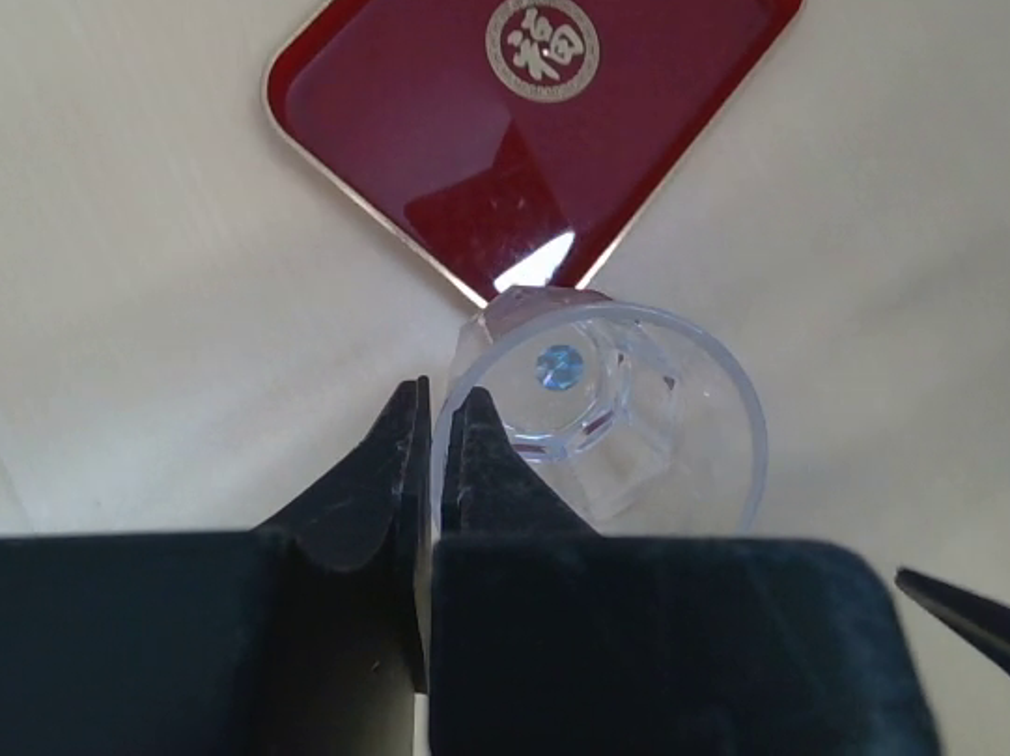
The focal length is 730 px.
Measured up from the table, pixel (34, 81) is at 0.0 cm.
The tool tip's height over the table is 17.2 cm.
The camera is 32.1 cm above the table.
